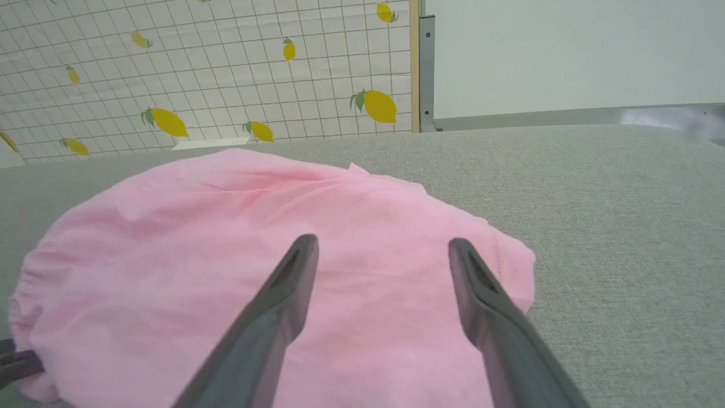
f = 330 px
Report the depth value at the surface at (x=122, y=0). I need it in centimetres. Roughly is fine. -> 75 centimeters.
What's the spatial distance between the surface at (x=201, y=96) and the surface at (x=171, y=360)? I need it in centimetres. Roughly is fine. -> 87 centimeters.
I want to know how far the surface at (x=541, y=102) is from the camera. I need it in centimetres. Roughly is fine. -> 100 centimeters.
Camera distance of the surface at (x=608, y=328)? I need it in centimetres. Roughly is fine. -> 16 centimeters.
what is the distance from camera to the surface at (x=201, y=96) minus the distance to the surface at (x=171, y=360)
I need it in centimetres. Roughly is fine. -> 72 centimeters.
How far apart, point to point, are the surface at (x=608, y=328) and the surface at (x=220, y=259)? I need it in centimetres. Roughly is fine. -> 22 centimeters.
